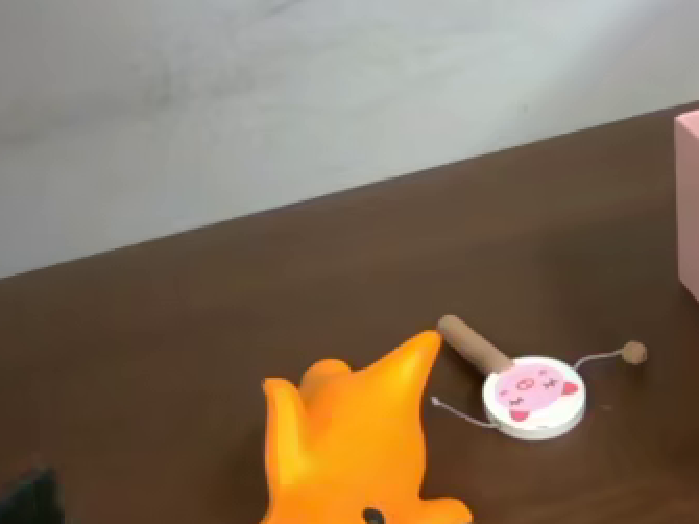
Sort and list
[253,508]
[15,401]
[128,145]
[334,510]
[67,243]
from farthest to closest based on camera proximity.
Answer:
[67,243] → [128,145] → [15,401] → [253,508] → [334,510]

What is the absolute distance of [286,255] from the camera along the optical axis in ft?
1.801

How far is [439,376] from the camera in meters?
0.369

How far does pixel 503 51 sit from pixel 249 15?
0.710 feet

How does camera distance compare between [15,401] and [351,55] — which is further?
[351,55]

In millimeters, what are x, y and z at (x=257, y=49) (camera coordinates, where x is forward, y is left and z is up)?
(574, 76, 178)

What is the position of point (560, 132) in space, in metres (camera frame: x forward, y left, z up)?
(0.610, -0.194, 0.119)

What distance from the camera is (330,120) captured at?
0.603 metres

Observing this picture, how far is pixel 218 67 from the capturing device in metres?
0.582

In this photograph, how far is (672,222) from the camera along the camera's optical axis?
430 mm

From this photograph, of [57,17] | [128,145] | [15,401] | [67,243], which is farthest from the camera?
[67,243]

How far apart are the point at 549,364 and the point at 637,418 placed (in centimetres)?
5.0

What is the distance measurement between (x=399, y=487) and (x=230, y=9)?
0.432 m

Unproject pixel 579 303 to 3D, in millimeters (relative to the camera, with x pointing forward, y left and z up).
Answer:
(389, -135, -25)

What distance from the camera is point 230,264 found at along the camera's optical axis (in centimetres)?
56.2

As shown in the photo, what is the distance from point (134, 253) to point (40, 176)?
0.343ft

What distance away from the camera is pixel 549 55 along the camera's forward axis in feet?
1.895

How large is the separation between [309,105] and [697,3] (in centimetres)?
34.6

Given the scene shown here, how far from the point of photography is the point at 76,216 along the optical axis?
643 millimetres

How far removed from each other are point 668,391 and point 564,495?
7.8cm

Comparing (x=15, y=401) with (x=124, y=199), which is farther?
(x=124, y=199)

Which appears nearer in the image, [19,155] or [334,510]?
[334,510]

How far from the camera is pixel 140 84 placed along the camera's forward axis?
587 mm
